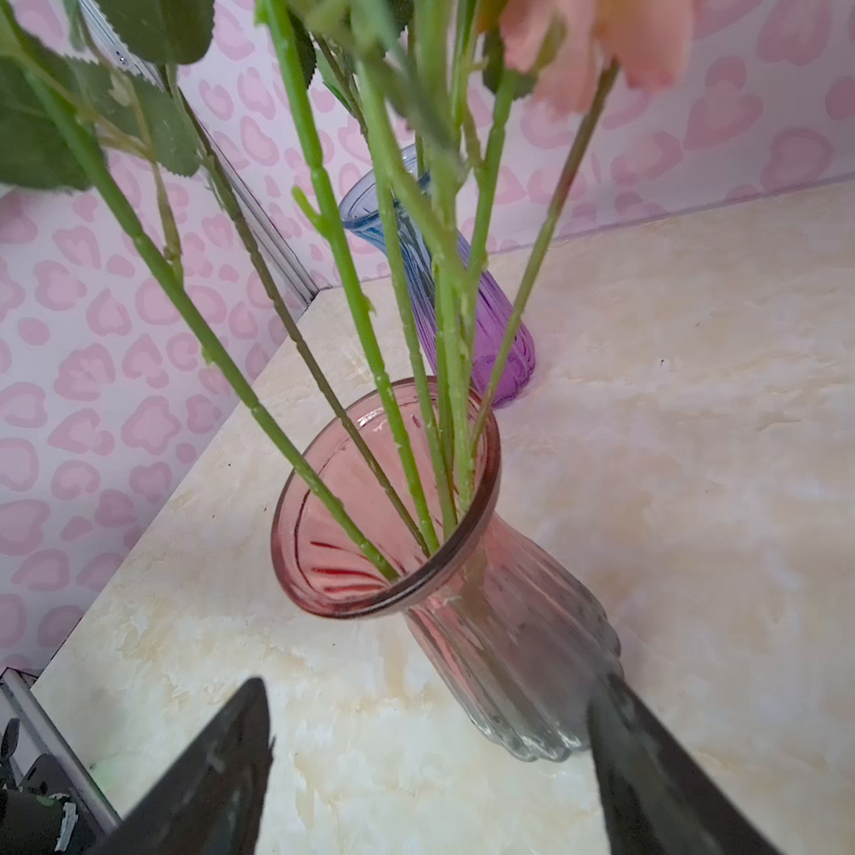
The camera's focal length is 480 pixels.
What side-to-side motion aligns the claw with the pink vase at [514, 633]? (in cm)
4.2 cm to the right
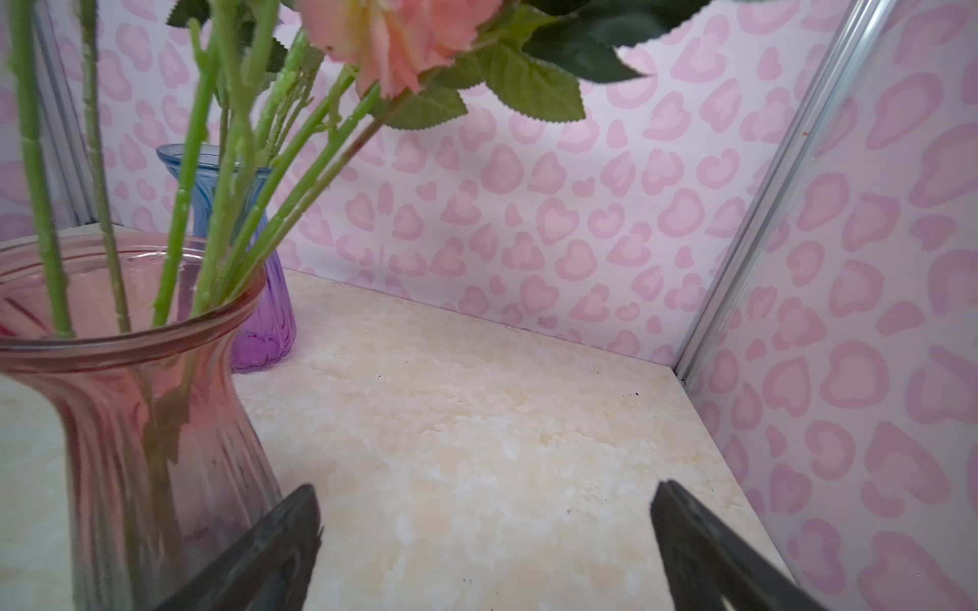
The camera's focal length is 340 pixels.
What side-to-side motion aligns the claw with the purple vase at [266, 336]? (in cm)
25.3 cm to the left
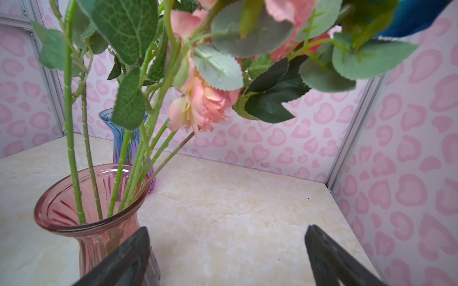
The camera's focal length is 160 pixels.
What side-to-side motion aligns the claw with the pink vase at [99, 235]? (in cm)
12.4 cm to the left
